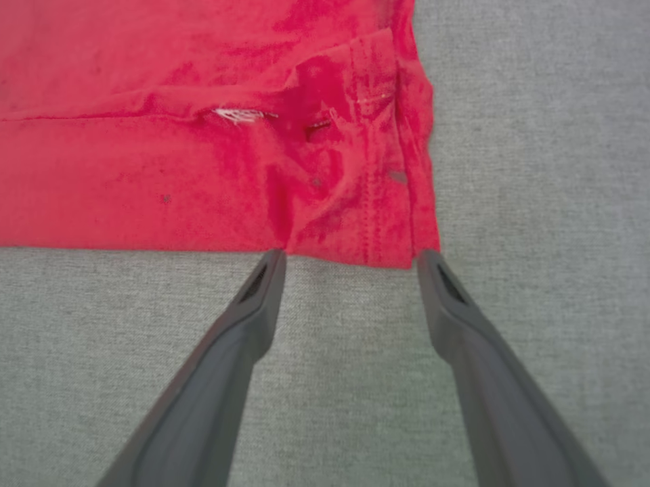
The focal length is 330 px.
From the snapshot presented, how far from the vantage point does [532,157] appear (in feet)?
0.454

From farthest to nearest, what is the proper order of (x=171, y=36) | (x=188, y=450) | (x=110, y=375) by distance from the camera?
(x=171, y=36)
(x=110, y=375)
(x=188, y=450)

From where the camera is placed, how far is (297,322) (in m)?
0.139

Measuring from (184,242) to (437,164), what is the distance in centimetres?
11.6

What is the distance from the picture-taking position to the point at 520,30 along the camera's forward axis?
155 mm

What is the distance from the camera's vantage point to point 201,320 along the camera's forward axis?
146 millimetres

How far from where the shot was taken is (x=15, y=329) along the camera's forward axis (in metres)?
0.160

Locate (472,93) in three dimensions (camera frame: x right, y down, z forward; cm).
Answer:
(6.9, -7.0, 15.0)

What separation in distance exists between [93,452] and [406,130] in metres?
0.194

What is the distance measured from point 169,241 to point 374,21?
0.142 meters

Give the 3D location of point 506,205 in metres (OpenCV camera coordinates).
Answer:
(0.077, -0.016, 0.136)

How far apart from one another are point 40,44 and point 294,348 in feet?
0.768

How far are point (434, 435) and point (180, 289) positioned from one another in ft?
0.397

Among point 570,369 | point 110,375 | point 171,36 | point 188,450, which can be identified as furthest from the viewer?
point 171,36

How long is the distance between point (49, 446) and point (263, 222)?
0.140 meters

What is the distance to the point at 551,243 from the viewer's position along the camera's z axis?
5.13 inches

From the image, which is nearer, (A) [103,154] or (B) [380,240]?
(B) [380,240]

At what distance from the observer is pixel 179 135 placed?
0.497ft

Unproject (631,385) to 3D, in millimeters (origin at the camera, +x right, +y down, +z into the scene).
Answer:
(118, 55, 117)

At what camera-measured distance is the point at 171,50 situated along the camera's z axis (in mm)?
176

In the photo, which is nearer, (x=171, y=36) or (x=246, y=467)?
(x=246, y=467)

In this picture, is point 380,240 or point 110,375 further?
point 110,375

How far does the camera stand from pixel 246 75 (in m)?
0.165
